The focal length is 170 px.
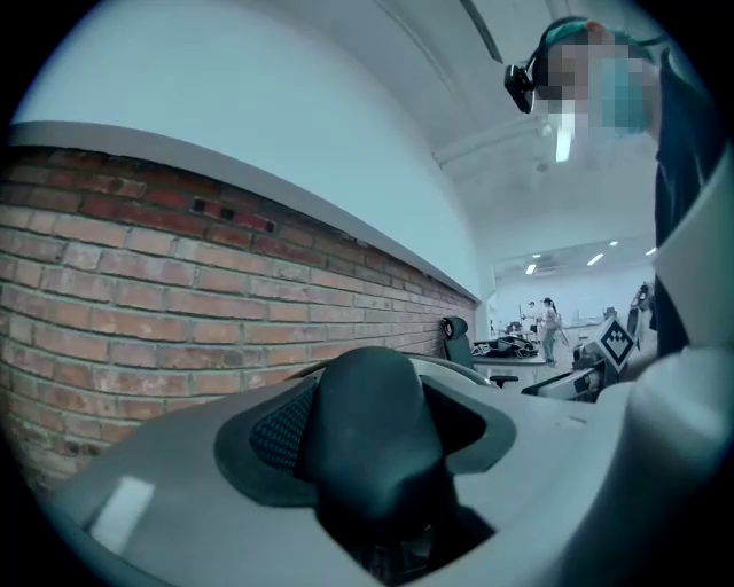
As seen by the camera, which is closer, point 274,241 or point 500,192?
point 274,241

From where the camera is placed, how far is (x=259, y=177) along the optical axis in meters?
0.31

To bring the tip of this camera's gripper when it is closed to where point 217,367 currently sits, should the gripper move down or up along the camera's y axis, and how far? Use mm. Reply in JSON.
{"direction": "down", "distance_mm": 112}

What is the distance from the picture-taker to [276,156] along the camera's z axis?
31.6 centimetres

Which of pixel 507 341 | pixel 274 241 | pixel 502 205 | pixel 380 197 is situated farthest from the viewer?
pixel 502 205

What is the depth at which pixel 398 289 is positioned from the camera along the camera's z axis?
876 millimetres

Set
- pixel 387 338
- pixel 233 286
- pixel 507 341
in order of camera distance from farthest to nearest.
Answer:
pixel 507 341 → pixel 387 338 → pixel 233 286

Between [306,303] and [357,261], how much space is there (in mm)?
275

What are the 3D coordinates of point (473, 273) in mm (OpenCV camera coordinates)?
(1371, -257, 2006)

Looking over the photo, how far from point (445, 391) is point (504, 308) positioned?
6037 mm

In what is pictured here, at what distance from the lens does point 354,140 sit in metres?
0.54

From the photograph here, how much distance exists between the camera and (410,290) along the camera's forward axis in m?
0.96

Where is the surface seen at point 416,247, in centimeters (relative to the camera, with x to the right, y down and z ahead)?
(23.8, -21.8, 77.9)

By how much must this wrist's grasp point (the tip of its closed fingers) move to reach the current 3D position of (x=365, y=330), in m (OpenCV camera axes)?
(-0.012, 0.093, 0.552)

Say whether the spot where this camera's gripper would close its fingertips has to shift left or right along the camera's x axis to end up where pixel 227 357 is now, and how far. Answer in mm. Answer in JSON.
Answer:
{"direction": "left", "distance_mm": 324}

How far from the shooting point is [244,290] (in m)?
0.37

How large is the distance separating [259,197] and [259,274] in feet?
0.74

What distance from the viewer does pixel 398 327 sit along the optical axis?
0.83 metres

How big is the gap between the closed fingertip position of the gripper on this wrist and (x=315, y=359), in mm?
437

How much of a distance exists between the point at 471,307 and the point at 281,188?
280.1 centimetres

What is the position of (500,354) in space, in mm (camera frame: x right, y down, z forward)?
(1344, 617, 1421)

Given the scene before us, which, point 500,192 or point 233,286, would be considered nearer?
point 233,286

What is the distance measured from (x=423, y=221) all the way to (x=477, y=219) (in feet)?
8.28

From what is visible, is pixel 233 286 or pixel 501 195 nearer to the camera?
pixel 233 286

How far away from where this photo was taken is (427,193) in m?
1.05

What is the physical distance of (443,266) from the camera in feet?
3.43

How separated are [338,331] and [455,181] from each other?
8.953ft
